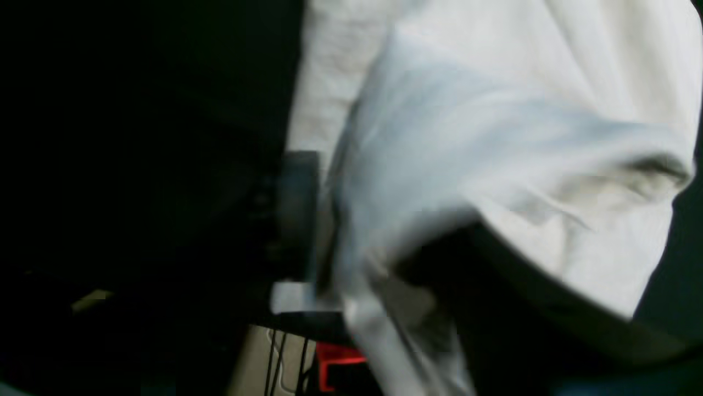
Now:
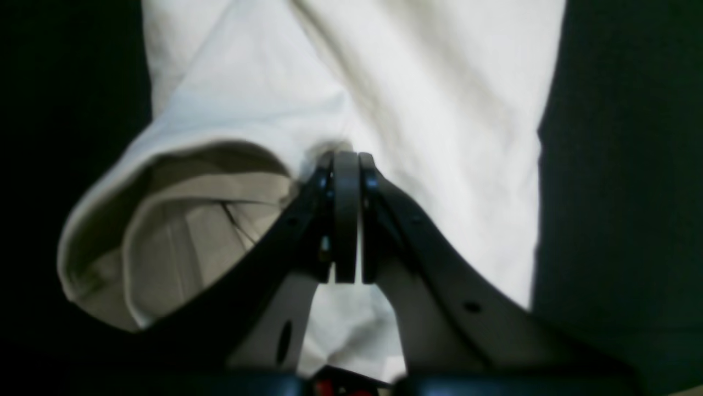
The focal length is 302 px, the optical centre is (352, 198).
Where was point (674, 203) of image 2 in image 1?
out of view
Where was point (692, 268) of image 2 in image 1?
out of view
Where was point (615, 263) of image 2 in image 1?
[683, 280]
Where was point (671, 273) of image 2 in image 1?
out of view
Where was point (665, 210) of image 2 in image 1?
out of view
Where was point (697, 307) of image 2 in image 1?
out of view
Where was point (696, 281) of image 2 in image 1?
out of view
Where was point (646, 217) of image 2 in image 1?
out of view
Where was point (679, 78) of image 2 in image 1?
out of view
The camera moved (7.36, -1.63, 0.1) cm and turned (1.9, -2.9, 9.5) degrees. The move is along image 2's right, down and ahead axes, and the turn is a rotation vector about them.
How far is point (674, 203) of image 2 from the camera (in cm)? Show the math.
Match in image 1: out of view, so can't triangulate
Depth by eye ≈ 17.1 cm
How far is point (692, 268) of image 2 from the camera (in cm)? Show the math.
Match in image 1: out of view, so can't triangulate
Depth by eye ≈ 17.8 cm
